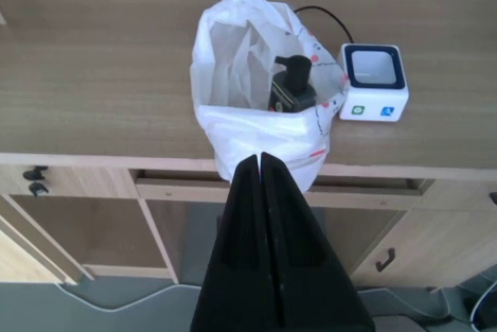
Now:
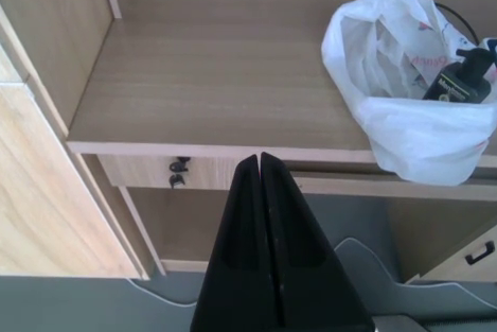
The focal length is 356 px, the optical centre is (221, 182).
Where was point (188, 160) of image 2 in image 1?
[44, 169]
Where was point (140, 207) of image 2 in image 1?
[35, 214]
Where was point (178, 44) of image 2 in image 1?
[54, 50]
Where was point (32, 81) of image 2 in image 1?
out of view
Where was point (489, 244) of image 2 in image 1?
[390, 251]
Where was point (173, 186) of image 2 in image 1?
[36, 193]
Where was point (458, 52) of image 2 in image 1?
[278, 60]
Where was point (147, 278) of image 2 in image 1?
[74, 283]
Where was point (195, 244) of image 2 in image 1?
[120, 250]
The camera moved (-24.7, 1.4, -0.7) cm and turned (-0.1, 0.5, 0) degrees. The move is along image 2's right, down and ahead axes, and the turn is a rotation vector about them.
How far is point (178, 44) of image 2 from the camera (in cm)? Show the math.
In image 1: (54, 50)
Lens distortion: small
Without the rotation = (54, 50) rotated by (0.1, -0.5, 0) degrees = (50, 49)
Parallax in x = 50 - 178 = -128 px
Pixels from centre = 50 - 221 = -171 px
Depth = (focal length * move right - pixels from centre * move ahead) / parallax = (356 * (-24.7) - (-171) * (-0.7)) / (-128) = (-8793.2 - 119.7) / (-128) = -8912.9 / (-128) = 69.6 cm
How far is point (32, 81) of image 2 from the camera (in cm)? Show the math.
In image 1: out of view, so can't triangulate
Depth: about 47.9 cm
